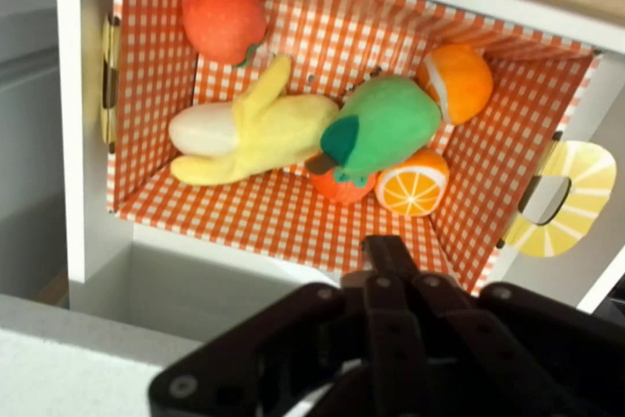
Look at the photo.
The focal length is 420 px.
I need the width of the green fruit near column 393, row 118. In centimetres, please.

about 7.6 cm

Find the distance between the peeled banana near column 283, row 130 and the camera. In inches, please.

about 12.0 in

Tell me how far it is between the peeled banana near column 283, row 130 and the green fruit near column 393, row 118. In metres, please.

about 0.078 m

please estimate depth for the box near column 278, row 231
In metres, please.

about 0.321 m

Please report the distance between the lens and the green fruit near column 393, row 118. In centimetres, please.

about 27.7 cm

